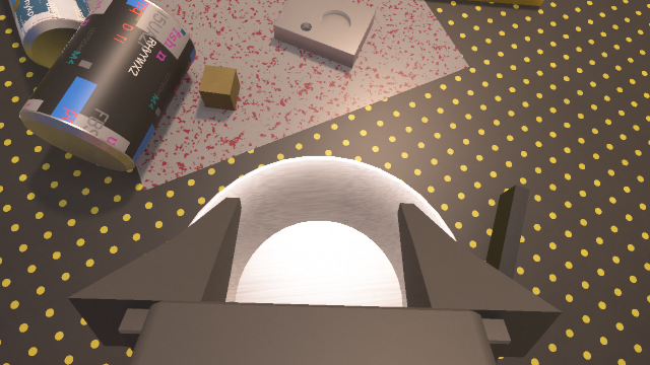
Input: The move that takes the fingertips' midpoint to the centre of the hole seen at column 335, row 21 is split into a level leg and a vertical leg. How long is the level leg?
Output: Approximately 212 mm
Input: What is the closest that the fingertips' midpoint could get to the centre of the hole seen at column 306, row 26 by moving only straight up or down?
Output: Approximately 204 mm
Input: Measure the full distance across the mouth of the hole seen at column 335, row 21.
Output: Approximately 27 mm
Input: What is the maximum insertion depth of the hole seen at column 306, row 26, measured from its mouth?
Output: Approximately 7 mm
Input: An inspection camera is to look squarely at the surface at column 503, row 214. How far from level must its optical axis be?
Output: Approximately 0°
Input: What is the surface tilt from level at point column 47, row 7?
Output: Approximately 11°
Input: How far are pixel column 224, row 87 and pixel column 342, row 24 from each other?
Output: Approximately 122 mm
